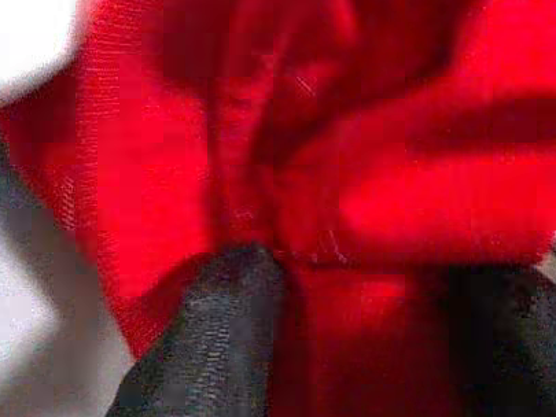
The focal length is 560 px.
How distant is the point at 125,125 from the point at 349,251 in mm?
42

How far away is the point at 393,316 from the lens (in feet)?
0.283

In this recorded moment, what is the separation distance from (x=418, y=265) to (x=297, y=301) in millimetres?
21

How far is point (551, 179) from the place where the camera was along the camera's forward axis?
0.238 ft

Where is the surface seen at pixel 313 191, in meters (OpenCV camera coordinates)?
(0.005, -0.002, 0.086)

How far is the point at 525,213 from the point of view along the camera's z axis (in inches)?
2.88

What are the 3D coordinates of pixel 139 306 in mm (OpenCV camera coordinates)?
(-25, 18, 100)

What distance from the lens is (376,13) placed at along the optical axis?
0.272 feet

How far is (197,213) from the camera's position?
101 millimetres

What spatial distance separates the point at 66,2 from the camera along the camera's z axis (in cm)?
8.5

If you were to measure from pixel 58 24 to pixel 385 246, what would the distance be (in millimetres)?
59

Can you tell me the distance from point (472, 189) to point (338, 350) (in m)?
0.033

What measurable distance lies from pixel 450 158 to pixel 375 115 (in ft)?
0.041

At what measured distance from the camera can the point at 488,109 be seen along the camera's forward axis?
0.232 ft

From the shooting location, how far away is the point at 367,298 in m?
0.087

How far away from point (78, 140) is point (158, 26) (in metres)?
0.023

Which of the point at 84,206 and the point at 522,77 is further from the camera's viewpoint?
the point at 84,206

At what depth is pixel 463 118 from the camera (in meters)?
0.073

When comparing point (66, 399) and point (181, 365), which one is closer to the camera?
point (181, 365)

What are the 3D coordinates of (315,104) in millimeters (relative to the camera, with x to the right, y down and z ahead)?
(6, -16, 90)

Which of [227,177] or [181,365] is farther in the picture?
[227,177]
